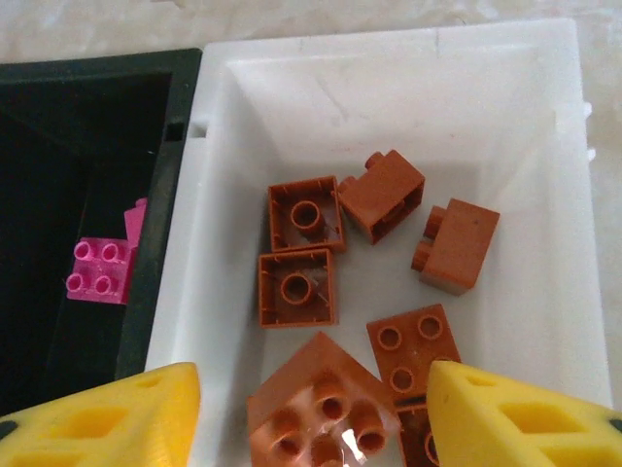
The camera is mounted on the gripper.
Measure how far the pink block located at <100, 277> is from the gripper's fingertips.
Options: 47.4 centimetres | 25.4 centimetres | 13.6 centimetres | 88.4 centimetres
13.6 centimetres
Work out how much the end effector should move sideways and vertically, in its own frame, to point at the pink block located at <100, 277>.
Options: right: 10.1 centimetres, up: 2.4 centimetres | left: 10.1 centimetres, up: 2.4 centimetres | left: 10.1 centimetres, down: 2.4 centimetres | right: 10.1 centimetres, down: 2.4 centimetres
left: 10.1 centimetres, down: 2.4 centimetres
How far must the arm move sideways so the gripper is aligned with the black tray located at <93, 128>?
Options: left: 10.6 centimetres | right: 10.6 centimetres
left: 10.6 centimetres
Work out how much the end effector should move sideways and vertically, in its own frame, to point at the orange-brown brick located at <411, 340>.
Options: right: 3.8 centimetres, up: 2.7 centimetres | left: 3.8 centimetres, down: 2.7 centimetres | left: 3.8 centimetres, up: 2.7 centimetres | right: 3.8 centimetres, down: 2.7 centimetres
right: 3.8 centimetres, down: 2.7 centimetres
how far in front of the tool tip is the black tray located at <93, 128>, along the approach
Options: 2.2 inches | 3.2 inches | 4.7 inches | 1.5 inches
4.7 inches
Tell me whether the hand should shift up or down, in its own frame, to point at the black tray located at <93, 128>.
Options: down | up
up
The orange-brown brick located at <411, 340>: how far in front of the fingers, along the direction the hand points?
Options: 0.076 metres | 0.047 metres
0.047 metres
